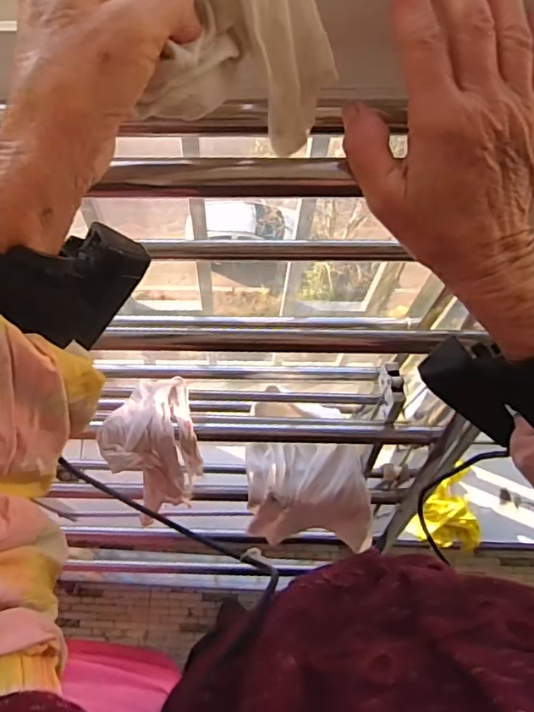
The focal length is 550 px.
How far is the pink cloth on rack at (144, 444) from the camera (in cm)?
56.5
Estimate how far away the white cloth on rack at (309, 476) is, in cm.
65.3
